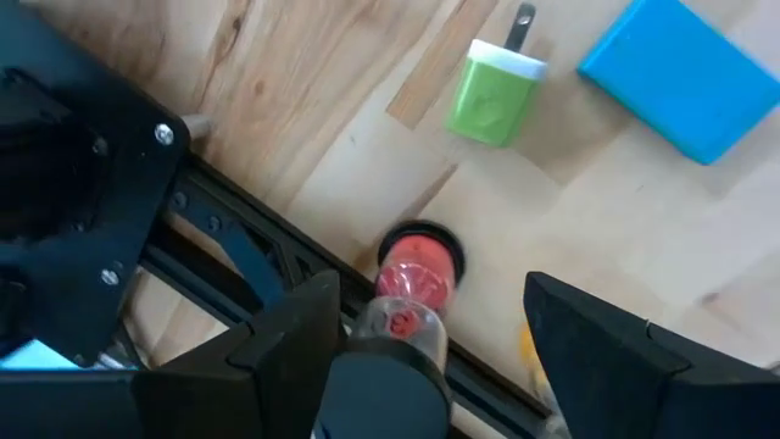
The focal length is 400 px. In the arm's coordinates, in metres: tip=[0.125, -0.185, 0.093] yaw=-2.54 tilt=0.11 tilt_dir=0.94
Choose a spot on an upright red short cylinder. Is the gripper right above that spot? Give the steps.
Upright red short cylinder: pixel (412, 278)
Where the gripper would land: (432, 190)
Error right in the image ≈ -0.007 m
Error up in the image ≈ -0.027 m
Image right, in the arm's axes = (cos(yaw), sin(yaw)) = (cos(-2.54), sin(-2.54)) = (-0.824, -0.566)
Image up, in the arm's axes = (-sin(yaw), cos(yaw)) = (0.566, -0.824)
Move = error right · image right + error up · image up = -0.007 · (-0.824, -0.566) + (-0.027) · (0.566, -0.824) = (-0.010, 0.026) m
Target = tip + move = (0.125, -0.185) + (-0.010, 0.026) = (0.115, -0.159) m
Distance to move = √((-0.010)² + 0.026²) = 0.028 m
Lined up (within 0.02 m)? 0.028 ≥ 0.02, so no
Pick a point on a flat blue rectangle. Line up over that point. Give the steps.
Flat blue rectangle: pixel (683, 73)
Where the gripper would land: (432, 190)
Error right in the image ≈ 0.089 m
Error up in the image ≈ 0.055 m
Image right, in the arm's axes = (cos(yaw), sin(yaw)) = (cos(-2.54), sin(-2.54)) = (-0.824, -0.566)
Image up, in the arm's axes = (-sin(yaw), cos(yaw)) = (0.566, -0.824)
Move = error right · image right + error up · image up = 0.089 · (-0.824, -0.566) + 0.055 · (0.566, -0.824) = (-0.042, -0.096) m
Target = tip + move = (0.125, -0.185) + (-0.042, -0.096) = (0.083, -0.281) m
Distance to move = √((-0.042)² + (-0.096)²) = 0.105 m
Lined up before the move (within 0.02 m)? 0.105 ≥ 0.02, so no
